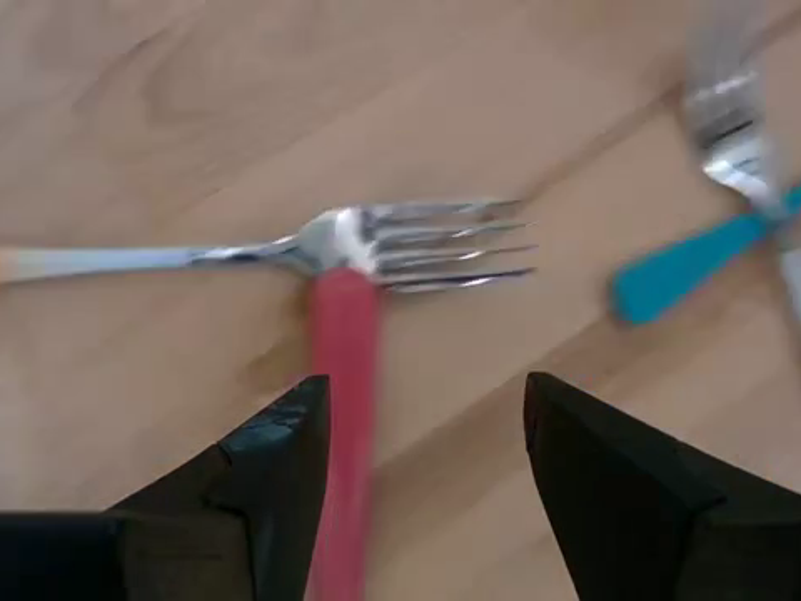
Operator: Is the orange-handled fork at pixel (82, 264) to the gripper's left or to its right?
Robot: Left
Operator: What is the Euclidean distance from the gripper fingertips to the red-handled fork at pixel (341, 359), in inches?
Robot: 2.2 in
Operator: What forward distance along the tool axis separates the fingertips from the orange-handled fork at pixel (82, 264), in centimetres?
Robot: 5.4 cm
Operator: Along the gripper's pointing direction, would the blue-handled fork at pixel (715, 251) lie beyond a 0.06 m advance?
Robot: Yes
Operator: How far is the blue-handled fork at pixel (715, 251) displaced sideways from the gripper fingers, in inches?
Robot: 4.1 in to the right
